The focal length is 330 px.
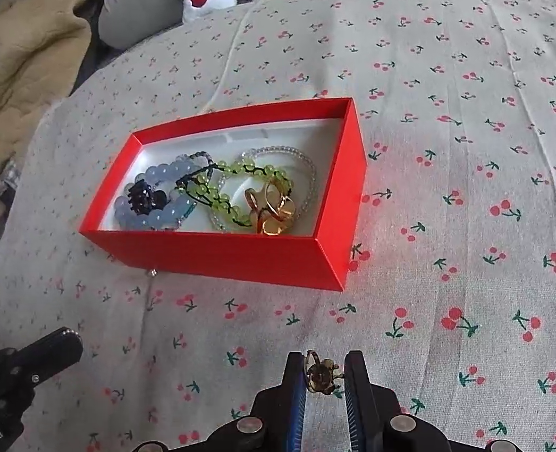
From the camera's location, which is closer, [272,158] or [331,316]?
[331,316]

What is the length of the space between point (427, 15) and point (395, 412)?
358 mm

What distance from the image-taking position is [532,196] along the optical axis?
15.1cm

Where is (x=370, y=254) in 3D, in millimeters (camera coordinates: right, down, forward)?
(50, 15, 174)

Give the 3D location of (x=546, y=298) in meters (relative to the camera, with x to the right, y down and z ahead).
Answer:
(0.132, 0.031, 0.119)

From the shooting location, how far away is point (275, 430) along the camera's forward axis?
7.0 cm

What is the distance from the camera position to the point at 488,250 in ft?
0.49

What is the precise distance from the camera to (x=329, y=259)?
14.4 centimetres

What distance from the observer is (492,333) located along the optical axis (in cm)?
12.2

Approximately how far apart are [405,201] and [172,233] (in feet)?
0.43

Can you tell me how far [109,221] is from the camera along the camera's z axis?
0.22 meters

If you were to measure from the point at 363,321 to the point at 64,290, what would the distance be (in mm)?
263

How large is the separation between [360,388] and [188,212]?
14.2 cm

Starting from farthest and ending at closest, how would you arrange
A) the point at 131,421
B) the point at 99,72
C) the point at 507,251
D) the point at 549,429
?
the point at 99,72
the point at 131,421
the point at 507,251
the point at 549,429

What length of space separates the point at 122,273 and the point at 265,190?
14.3 cm

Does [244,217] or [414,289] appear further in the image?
[244,217]

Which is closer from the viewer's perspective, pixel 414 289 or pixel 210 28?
pixel 414 289

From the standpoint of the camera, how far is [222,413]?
15.1 cm

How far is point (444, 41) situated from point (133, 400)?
39.0 cm

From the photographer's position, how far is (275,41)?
0.33 metres

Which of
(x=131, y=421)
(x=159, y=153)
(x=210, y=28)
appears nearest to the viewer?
(x=131, y=421)

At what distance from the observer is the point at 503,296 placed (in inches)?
5.13

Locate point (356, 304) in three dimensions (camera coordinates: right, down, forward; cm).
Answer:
(4.0, 4.0, 16.0)
